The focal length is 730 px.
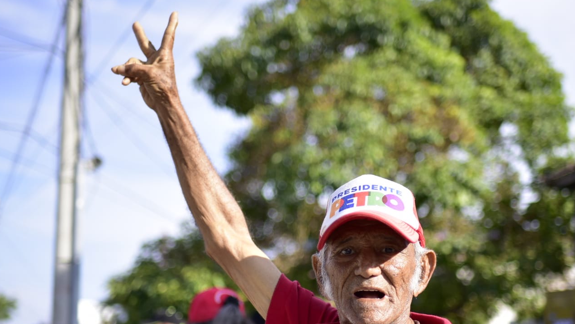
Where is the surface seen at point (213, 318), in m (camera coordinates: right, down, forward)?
(-0.34, 0.72, 3.32)

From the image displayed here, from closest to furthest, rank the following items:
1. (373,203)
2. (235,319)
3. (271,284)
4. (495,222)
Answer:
(373,203), (271,284), (235,319), (495,222)

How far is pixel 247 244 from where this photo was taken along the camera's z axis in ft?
7.97

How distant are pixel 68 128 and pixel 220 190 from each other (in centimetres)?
662

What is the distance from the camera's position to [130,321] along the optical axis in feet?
47.0

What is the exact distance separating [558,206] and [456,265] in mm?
3496

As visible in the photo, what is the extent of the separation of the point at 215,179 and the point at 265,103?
11389 millimetres

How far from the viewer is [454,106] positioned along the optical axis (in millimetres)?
13424

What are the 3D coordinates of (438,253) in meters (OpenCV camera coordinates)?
(2.78, 1.69, 13.44)

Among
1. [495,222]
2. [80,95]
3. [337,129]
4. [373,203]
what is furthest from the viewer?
[495,222]

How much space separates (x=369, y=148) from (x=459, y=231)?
3218 millimetres

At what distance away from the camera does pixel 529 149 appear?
16235 mm

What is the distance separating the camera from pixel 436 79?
45.0 feet

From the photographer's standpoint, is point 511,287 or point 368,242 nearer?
point 368,242

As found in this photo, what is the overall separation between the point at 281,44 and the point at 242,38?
30.6 inches

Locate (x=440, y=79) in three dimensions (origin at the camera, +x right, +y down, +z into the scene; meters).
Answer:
(2.87, -1.53, 13.72)

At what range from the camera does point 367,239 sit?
196 centimetres

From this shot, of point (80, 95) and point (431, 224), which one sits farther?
point (431, 224)

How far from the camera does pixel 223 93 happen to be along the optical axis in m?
14.1

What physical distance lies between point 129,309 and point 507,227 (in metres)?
7.82

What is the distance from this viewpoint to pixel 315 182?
11.8m

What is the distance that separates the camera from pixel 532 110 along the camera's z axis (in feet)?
53.8
